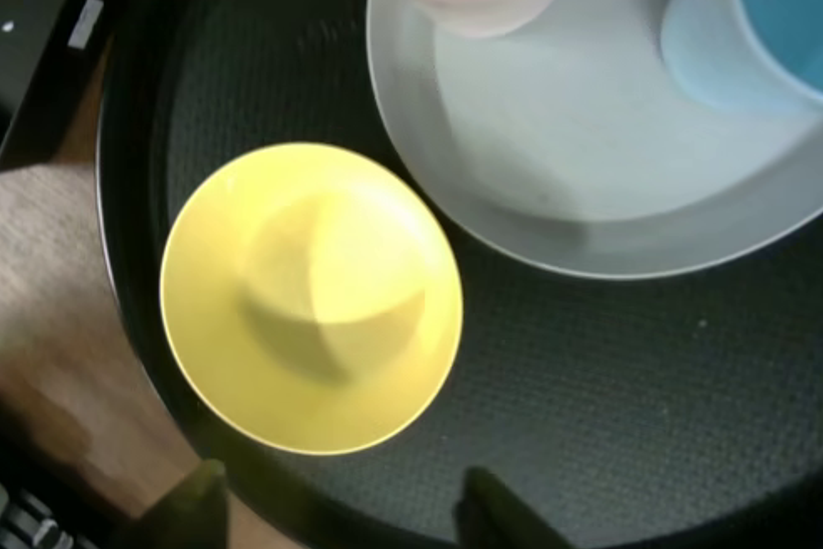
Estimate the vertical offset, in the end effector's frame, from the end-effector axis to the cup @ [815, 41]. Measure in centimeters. 7.3 cm up
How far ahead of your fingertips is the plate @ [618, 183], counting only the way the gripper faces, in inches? 5.5 in
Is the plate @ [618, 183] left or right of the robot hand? right
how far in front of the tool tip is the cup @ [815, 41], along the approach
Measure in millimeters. 132 mm
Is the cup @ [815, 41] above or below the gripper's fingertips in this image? above
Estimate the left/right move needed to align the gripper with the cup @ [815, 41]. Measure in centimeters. 16.1 cm right
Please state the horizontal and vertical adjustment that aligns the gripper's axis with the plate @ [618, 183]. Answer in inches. 4.3 in right / 0.8 in up
